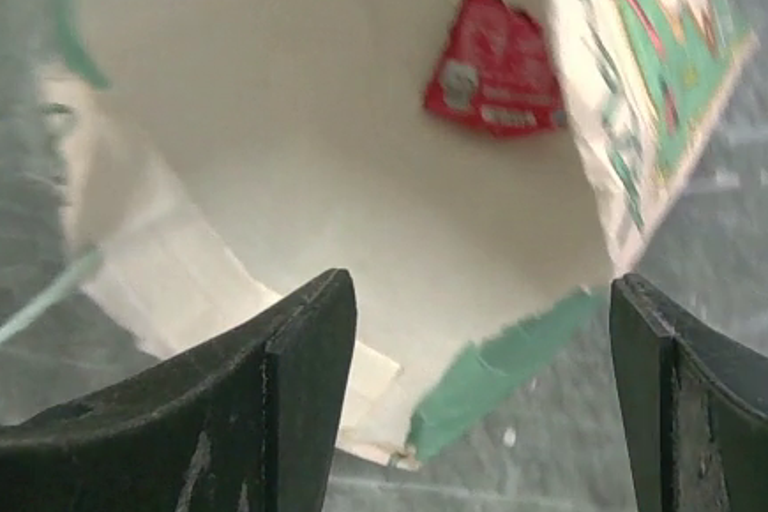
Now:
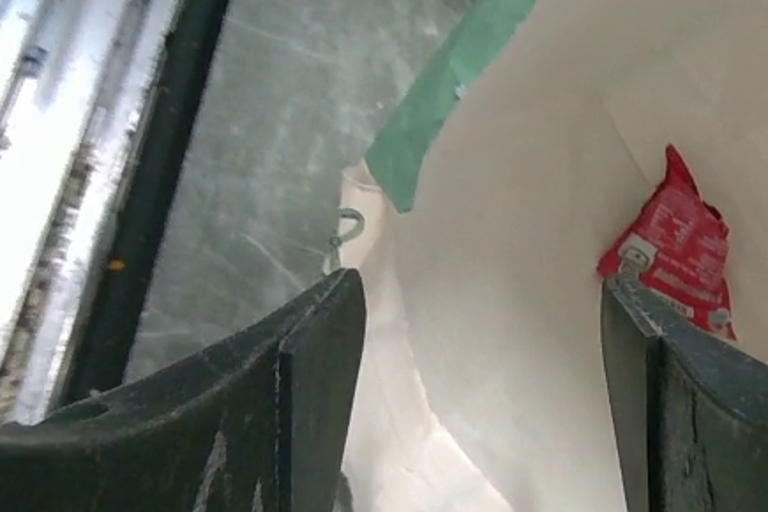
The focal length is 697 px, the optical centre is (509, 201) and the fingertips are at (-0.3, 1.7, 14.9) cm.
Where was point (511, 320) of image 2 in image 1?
[333, 175]
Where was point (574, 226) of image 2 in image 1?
[386, 69]
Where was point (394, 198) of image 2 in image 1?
[89, 80]
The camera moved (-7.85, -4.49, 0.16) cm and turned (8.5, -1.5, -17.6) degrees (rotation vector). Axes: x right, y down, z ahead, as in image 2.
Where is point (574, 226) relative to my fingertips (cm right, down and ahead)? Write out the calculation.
Same point in image 1: (386, 69)
Lens distortion: small
With the camera's turn undone = (386, 69) rotated by (-8.5, 1.5, 17.6) degrees = (436, 145)
Disparity in x = 436 - 574 = -138 px
Pixels from centre = 436 - 509 = -73 px
Depth = (focal length × move right - pixels from centre × move ahead) / disparity = (697 × (-7.85) - (-73) × 0.16) / (-138) = (-5471.45 - (-11.68)) / (-138) = -5459.77 / (-138) = 39.6 cm
Right of the camera = (x - centre x) × depth / focal length = (574 - 509) × 39.6 / 697 = 3.7 cm
Down from the camera = (y - centre y) × depth / focal length = (226 - 201) × 39.6 / 697 = 1.4 cm
Offset = (right, down, depth) - fingertips = (3.7, 1.4, 39.6) - (-0.3, 1.7, 14.9) = (4.0, -0.3, 24.7) cm
If I closed now, would that point be between the fingertips? no
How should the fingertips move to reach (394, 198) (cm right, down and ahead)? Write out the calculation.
Same point in image 1: (89, 80)
Lens distortion: small
With the camera's turn undone = (89, 80) rotated by (-8.5, 1.5, 17.6) degrees = (162, 71)
Disparity in x = 162 - 394 = -232 px
Pixels from centre = 162 - 509 = -347 px
Depth = (focal length × move right - pixels from centre × move ahead) / disparity = (697 × (-7.85) - (-347) × 0.16) / (-232) = (-5471.45 - (-55.52)) / (-232) = -5415.93 / (-232) = 23.3 cm
Right of the camera = (x - centre x) × depth / focal length = (394 - 509) × 23.3 / 697 = -3.8 cm
Down from the camera = (y - centre y) × depth / focal length = (198 - 201) × 23.3 / 697 = -0.1 cm
Offset = (right, down, depth) - fingertips = (-3.8, -0.1, 23.3) - (-0.3, 1.7, 14.9) = (-3.5, -1.8, 8.4) cm
If I closed now, would that point be between the fingertips? no
